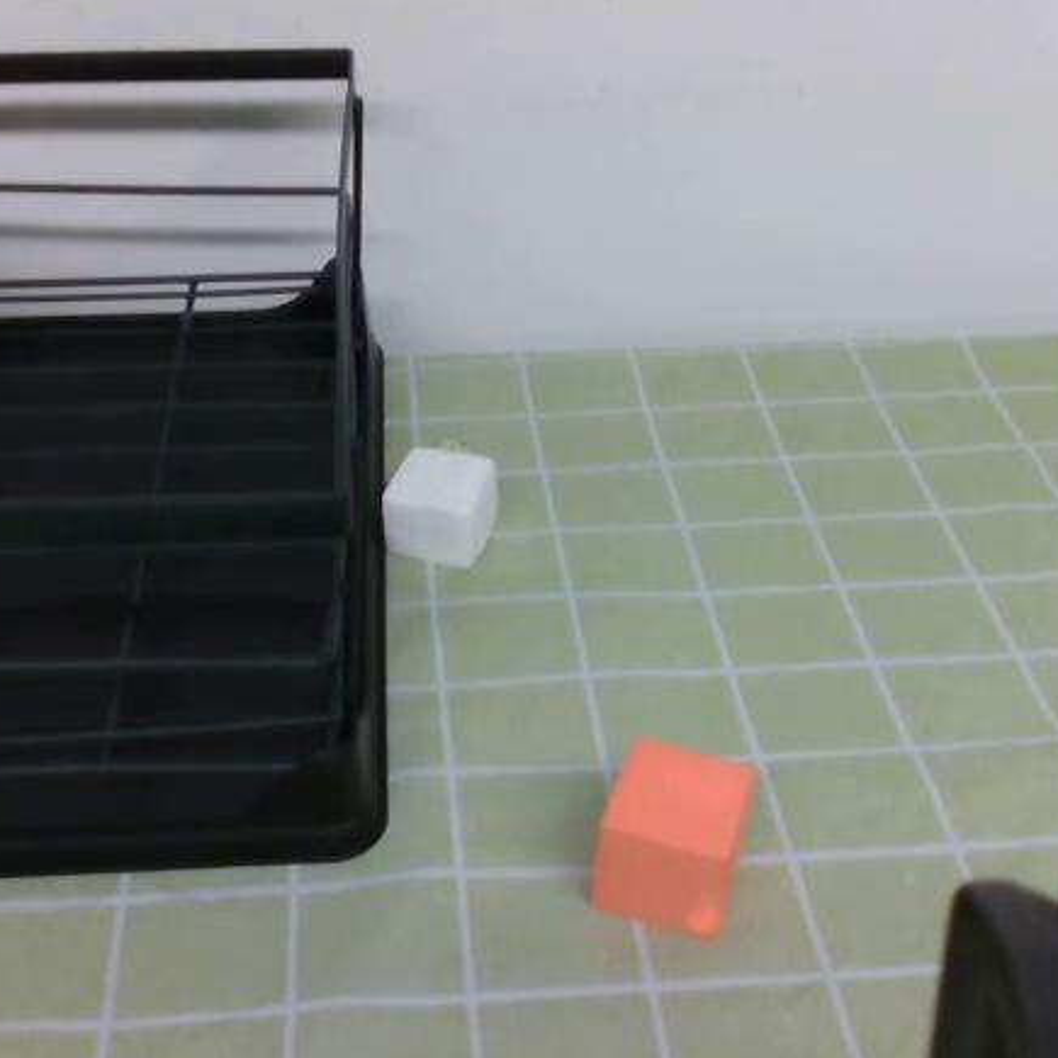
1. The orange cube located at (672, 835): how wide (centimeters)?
It's about 3.5cm across.
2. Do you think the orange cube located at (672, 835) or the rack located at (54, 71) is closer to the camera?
It's the orange cube.
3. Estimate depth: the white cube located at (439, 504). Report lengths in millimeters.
The depth is 506mm.
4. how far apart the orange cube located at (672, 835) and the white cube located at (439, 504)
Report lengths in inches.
That's roughly 6.5in.
